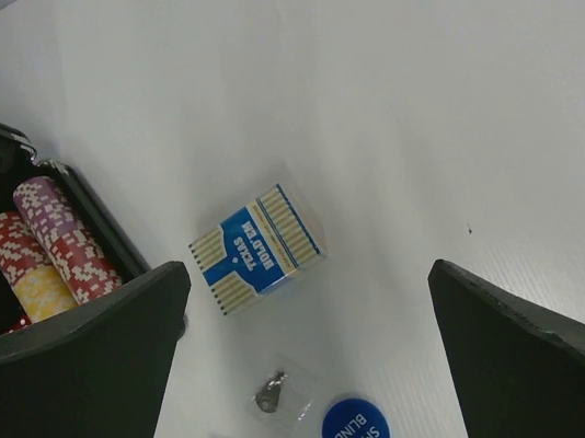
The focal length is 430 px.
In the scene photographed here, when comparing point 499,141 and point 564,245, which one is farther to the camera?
point 499,141

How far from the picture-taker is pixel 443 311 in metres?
0.14

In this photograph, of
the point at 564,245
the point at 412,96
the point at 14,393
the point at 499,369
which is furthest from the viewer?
the point at 412,96

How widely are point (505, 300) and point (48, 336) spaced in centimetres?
10.1

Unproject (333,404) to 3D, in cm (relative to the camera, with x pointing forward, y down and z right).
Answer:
(31.0, 13.6, 3.0)

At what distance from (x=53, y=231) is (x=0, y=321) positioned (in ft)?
0.37

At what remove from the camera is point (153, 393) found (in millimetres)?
121

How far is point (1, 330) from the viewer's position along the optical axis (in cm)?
38.9

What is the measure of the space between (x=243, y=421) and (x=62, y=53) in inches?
15.94

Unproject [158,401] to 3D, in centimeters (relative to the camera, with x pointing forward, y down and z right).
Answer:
(12.5, 5.3, -3.9)

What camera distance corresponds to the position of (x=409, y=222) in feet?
1.04

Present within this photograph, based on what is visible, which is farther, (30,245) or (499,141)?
(30,245)

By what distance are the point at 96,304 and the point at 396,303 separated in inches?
9.57

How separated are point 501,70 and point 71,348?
0.34 metres

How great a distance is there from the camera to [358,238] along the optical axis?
12.84 inches

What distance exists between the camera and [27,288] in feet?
1.16

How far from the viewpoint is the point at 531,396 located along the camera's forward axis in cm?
8.1

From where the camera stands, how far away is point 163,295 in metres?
0.13

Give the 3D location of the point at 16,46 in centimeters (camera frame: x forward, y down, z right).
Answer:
(47.6, -18.8, -30.0)

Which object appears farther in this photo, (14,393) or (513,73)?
(513,73)

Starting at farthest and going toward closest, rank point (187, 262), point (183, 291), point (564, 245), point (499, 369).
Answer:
point (187, 262) → point (564, 245) → point (183, 291) → point (499, 369)

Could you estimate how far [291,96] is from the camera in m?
0.36

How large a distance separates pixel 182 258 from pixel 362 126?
18.6 cm
